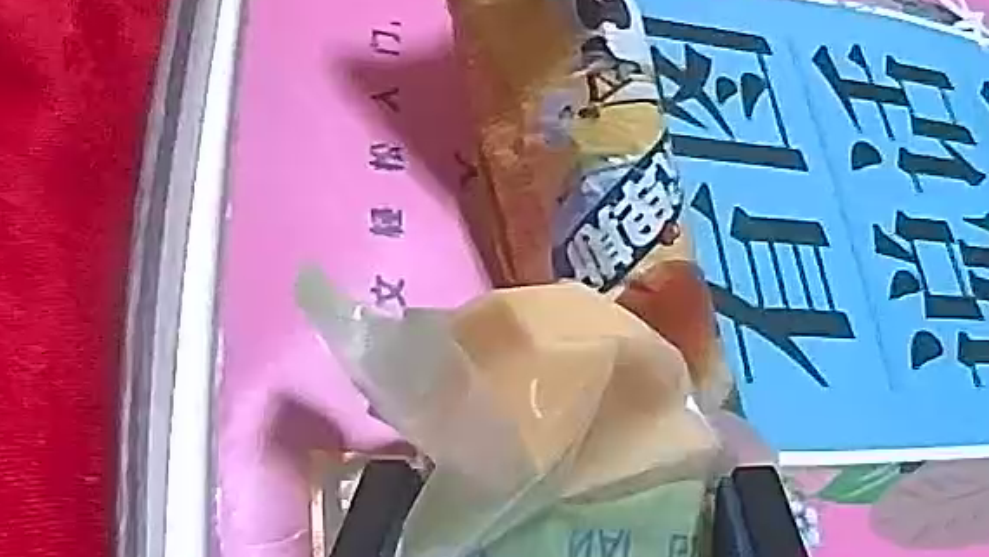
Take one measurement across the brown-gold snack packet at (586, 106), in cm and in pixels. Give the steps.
Real size ≈ 2.7 cm
Edge pixels: (479, 131), (657, 90)
Size in pixels = sqrt((657 - 479)^2 + (131 - 90)^2) = 183 px
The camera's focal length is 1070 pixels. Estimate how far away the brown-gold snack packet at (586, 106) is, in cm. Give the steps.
Distance from the camera = focal length * real size / size in pixels = 1070 * 2.7 / 183 = 15.8 cm
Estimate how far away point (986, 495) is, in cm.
18.0
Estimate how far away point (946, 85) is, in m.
0.24
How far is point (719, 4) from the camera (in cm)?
23.1
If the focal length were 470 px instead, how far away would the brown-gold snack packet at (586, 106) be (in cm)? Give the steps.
Distance from the camera = focal length * real size / size in pixels = 470 * 2.7 / 183 = 6.9 cm
